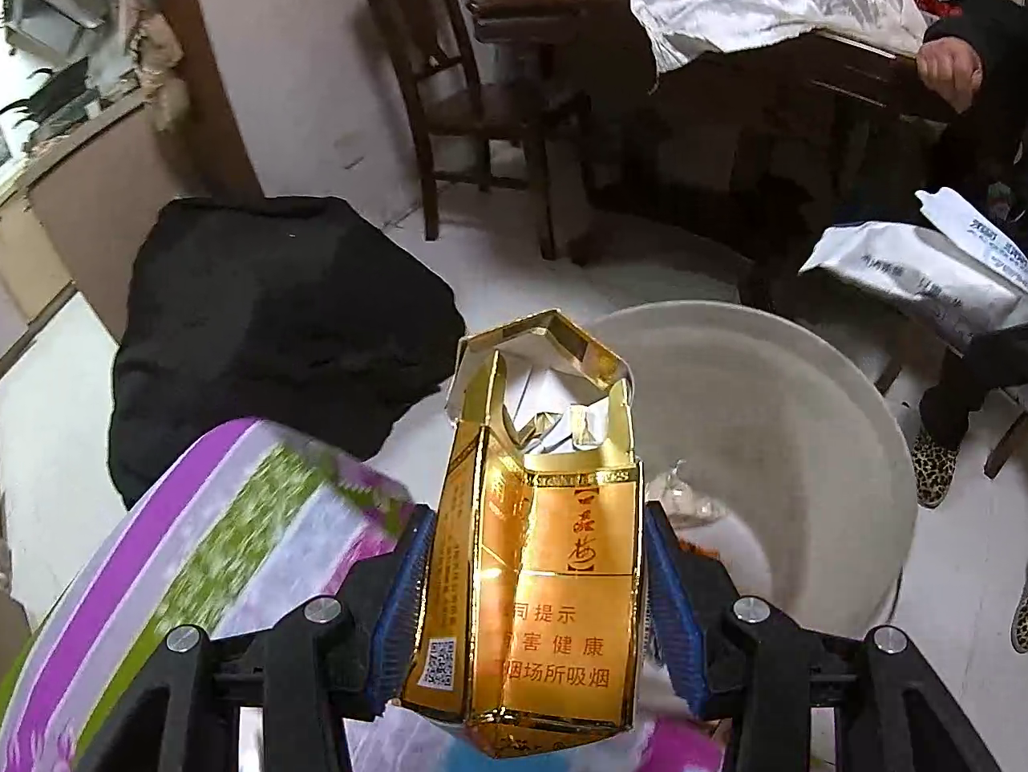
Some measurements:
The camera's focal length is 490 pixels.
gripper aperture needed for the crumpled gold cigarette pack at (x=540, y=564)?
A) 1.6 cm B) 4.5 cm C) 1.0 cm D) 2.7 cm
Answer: B
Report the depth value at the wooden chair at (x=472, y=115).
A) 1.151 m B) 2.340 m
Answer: A
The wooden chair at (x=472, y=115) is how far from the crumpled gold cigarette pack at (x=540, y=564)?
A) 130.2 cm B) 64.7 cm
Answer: A
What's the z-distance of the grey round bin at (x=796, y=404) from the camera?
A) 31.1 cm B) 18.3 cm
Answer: A
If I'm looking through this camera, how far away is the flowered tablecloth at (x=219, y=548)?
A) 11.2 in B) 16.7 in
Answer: A
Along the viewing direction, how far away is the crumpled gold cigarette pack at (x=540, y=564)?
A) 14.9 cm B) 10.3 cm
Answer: B
